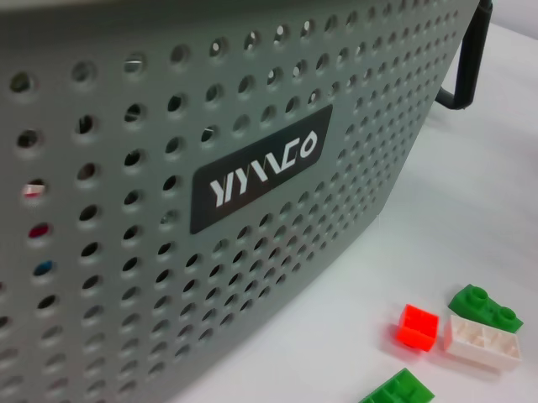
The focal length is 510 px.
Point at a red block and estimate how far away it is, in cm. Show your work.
Pixel: (417, 332)
Edge pixels: (411, 346), (425, 311)
Span in the image = √((425 - 411)² + (346 - 311)²) = 38 px
Physical span ≈ 1.8 cm
Distance = focal length · physical span / span in the image = 510 · 1.8 / 38 = 24.2 cm
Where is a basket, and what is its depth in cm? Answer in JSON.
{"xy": [200, 150], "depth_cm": 12.0}
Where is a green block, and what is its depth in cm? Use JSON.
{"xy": [472, 302], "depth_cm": 25.8}
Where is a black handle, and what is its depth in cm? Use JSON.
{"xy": [475, 37], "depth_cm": 38.6}
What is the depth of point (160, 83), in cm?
9.9
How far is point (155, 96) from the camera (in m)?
0.101
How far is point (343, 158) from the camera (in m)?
0.190
